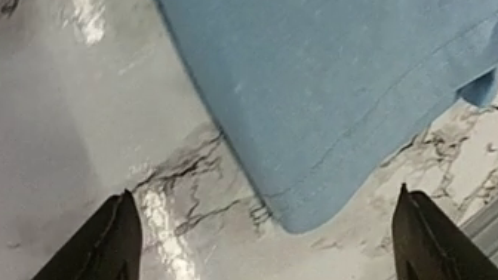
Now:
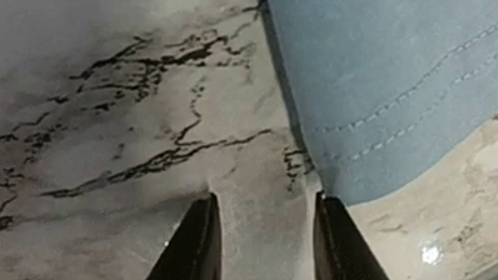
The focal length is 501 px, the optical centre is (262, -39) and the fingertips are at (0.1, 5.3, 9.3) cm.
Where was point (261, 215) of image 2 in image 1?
[243, 249]
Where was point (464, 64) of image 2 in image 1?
[351, 141]
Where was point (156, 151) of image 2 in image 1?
[177, 224]
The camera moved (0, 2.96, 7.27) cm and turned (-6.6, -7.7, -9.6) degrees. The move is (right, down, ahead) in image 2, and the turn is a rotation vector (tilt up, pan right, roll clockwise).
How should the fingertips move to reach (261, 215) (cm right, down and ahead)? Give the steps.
Same point in image 1: (243, 249)
Lens distortion: too large to triangulate
Estimated depth ≈ 10.3 cm
Right of the camera ≈ 0.0 cm
Down from the camera ≈ 5.7 cm
Offset = (right, down, depth) - fingertips = (0.0, 5.7, 10.3) - (0.1, 5.3, 9.3) = (-0.1, 0.4, 1.0) cm
Between the fingers? maybe
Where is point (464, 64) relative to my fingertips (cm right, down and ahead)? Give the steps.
Same point in image 1: (351, 141)
Lens distortion: too large to triangulate
Estimated depth ≈ 10.6 cm
Right of the camera ≈ 4.6 cm
Down from the camera ≈ 2.3 cm
Offset = (right, down, depth) - fingertips = (4.6, 2.3, 10.6) - (0.1, 5.3, 9.3) = (4.5, -3.0, 1.3) cm
Between the fingers? no
